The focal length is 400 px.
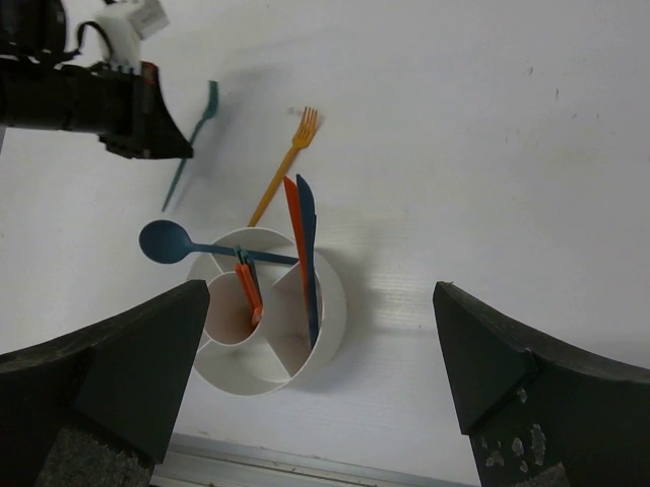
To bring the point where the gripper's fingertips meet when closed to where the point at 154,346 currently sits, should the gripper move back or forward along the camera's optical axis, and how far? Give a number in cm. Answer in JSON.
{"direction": "back", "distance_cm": 3.7}

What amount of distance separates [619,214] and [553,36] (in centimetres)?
19.5

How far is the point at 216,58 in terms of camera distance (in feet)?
1.79

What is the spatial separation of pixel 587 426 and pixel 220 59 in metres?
0.59

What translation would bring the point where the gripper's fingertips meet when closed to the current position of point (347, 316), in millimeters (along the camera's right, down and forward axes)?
(20, 59, 265)

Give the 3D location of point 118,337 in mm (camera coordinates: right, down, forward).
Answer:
(-52, 23, 94)

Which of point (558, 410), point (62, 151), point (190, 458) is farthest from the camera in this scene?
point (62, 151)

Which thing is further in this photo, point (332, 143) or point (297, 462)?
point (332, 143)

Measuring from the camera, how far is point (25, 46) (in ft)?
1.05

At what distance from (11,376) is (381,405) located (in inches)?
14.29

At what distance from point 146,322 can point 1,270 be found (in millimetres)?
682

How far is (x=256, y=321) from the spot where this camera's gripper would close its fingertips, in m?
0.18

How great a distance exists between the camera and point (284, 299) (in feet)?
1.16

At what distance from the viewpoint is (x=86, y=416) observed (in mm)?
83

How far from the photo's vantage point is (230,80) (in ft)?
1.74

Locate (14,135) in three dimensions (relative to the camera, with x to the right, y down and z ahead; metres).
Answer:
(-0.538, -0.178, 0.664)

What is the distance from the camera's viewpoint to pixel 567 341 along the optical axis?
34.5 cm

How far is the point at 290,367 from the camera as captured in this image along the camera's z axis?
33.7 cm

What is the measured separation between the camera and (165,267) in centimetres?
50.4

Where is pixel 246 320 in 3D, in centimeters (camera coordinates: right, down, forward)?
(-8.1, 7.4, 36.8)

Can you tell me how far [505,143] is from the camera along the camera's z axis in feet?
1.30

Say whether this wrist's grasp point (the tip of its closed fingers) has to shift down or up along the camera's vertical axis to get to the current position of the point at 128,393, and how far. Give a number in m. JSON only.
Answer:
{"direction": "down", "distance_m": 0.019}

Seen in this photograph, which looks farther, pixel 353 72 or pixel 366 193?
pixel 353 72

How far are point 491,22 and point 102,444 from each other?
0.49 meters

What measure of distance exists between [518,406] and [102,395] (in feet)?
0.29

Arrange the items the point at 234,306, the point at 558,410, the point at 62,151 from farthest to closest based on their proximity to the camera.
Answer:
the point at 62,151 → the point at 234,306 → the point at 558,410

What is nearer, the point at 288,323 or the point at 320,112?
the point at 288,323
